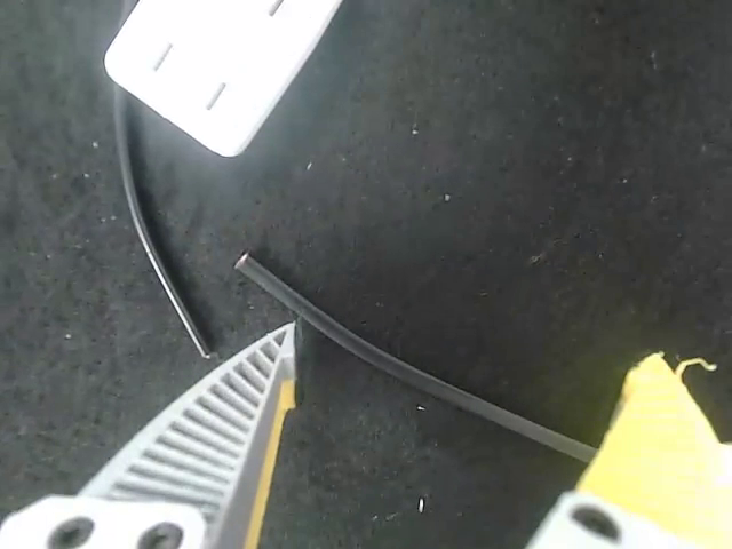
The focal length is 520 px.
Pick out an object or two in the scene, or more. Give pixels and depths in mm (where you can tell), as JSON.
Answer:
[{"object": "outlet block", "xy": [219, 63], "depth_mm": 102}, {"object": "thin black wire", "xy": [149, 240]}]

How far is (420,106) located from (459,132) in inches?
0.46

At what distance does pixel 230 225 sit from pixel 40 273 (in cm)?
4.6

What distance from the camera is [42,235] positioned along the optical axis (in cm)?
12.4

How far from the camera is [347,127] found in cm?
12.6

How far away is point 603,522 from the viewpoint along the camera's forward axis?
71mm

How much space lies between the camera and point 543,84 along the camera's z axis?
0.424ft

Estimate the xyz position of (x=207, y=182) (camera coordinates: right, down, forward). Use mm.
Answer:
(-35, -21, 125)

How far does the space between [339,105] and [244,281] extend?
4.9 cm

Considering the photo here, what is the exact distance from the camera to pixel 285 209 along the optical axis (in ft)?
0.421

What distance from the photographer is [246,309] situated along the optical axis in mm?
132

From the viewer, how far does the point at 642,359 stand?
5.70 inches

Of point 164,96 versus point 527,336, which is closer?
point 164,96

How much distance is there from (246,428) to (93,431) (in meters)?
0.064

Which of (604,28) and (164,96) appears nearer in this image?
(164,96)

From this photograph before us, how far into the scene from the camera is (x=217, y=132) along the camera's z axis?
0.348 feet

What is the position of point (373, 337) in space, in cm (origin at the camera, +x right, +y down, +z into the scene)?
(0.5, 1.8, 13.7)

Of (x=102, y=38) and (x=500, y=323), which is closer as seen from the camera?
(x=102, y=38)
